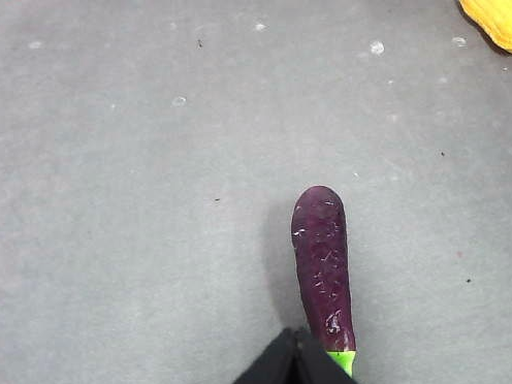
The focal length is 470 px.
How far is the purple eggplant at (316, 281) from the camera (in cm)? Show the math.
Real span: about 3.5 cm
Edges: (299, 283), (347, 280)
Apparent span = sqrt((347 - 299)^2 + (283 - 280)^2) = 48 px
Distance from the camera = focal length * real span / apparent span = 470 * 3.5 / 48 = 34.3 cm
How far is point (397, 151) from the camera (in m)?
0.444
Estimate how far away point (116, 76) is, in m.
0.546
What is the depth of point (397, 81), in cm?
49.5
